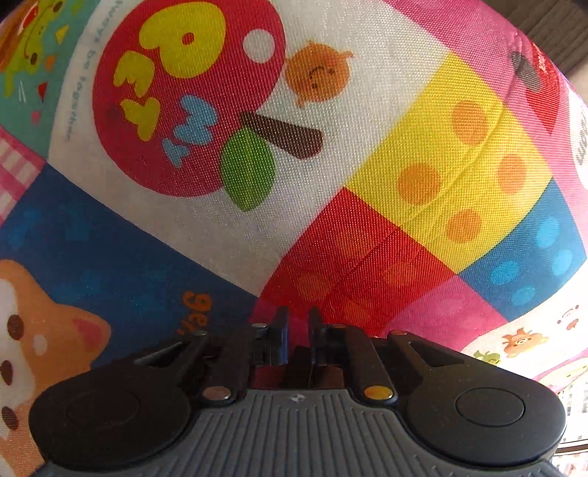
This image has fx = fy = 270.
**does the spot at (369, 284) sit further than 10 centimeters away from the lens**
yes

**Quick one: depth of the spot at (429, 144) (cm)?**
11.7

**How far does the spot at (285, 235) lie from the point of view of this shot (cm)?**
16.0

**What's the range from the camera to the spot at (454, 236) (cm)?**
14.3

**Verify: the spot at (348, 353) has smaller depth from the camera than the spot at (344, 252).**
yes

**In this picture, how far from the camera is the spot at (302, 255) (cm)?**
16.8

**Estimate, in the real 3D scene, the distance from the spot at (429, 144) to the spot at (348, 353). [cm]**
10.4

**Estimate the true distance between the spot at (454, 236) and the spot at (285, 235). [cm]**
10.1

